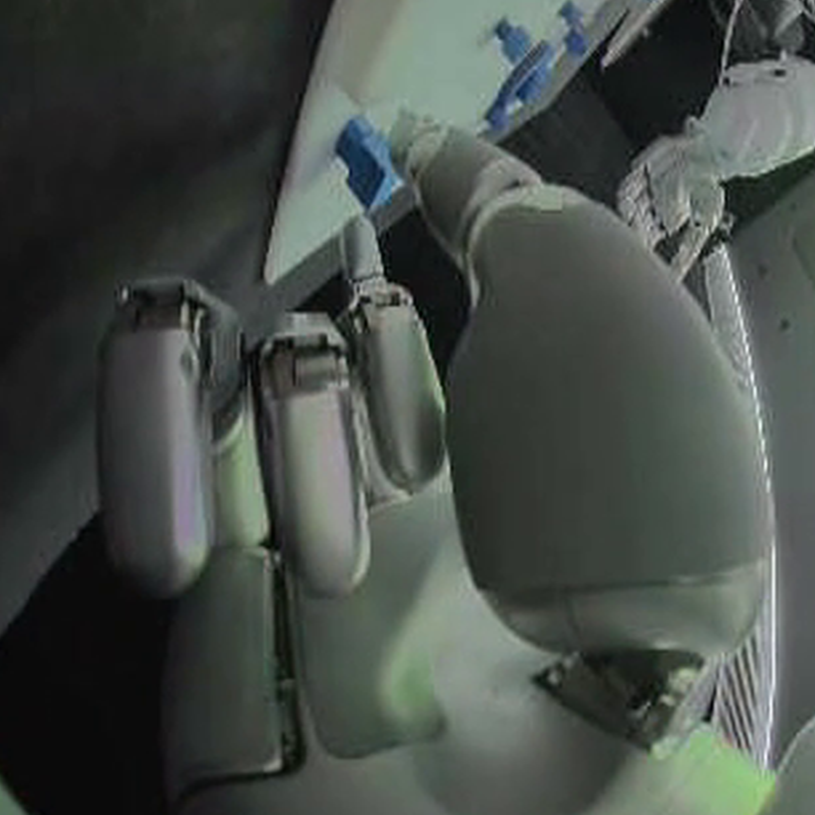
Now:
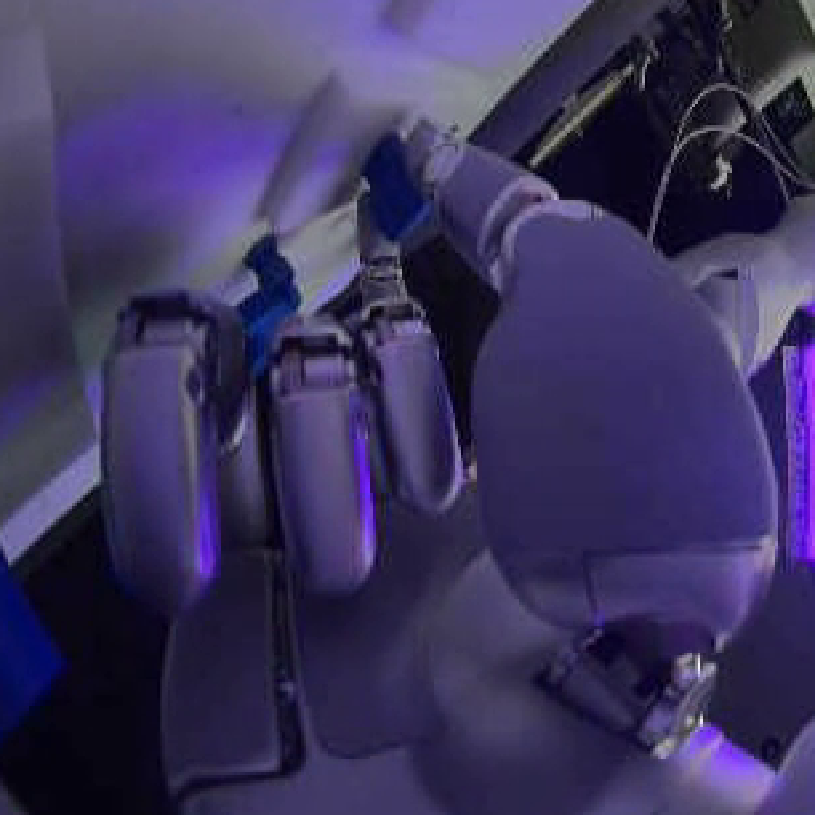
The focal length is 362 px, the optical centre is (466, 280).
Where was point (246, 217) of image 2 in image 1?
out of view
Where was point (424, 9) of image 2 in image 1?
out of view
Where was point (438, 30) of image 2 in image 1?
out of view
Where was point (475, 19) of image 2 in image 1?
out of view
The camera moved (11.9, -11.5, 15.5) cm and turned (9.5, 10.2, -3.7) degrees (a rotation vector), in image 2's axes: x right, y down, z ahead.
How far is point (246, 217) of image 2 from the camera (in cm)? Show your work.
Match in image 1: out of view, so can't triangulate
Estimated depth: about 10.0 cm
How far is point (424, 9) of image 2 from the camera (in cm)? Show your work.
Match in image 1: out of view, so can't triangulate
Estimated depth: about 7.9 cm
